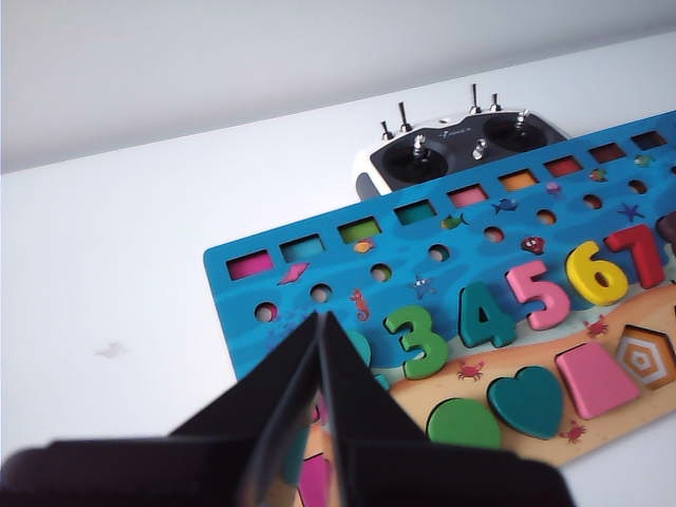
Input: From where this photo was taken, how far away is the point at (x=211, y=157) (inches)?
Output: 19.0
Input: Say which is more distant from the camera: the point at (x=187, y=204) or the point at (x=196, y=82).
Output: point at (x=196, y=82)
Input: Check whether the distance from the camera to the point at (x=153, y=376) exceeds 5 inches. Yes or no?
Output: yes
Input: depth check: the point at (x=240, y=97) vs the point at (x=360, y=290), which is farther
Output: point at (x=240, y=97)
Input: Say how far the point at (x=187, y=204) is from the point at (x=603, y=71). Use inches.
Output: 20.9
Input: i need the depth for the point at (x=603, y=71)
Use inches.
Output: 23.8
